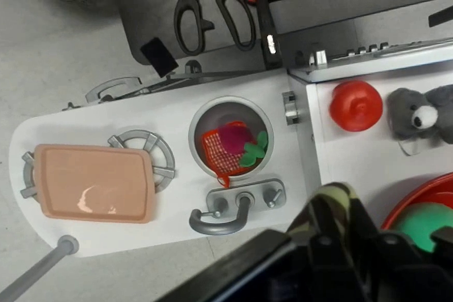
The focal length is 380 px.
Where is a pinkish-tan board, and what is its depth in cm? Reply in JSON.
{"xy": [93, 179], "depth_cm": 72.8}
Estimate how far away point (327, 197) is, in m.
0.17
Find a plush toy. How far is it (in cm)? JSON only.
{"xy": [423, 114], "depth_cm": 29.3}
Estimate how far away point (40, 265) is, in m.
0.70
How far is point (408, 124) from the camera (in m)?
0.30
